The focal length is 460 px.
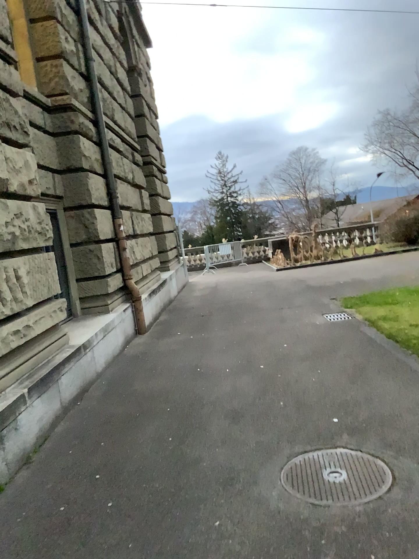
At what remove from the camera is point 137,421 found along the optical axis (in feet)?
12.8

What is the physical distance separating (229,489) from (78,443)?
140cm

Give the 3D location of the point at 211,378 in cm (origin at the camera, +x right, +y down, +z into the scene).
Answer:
(3, 110, 492)

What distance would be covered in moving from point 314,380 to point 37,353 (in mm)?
2584

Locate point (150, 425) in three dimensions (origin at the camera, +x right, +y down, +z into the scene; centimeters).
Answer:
(-47, 125, 380)

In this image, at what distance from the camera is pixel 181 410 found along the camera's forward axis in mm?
4074

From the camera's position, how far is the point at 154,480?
2.94m

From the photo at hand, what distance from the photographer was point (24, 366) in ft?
12.7

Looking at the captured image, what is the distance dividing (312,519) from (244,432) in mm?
1169

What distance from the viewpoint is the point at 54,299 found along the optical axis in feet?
15.6

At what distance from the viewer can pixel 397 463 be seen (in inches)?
111

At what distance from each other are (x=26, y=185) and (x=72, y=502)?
2.87m

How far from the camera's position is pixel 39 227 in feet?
15.0

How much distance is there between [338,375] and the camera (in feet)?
14.8

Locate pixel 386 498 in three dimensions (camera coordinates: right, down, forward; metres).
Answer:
(0.96, 1.21, 2.50)

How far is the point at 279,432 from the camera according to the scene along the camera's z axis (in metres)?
3.45
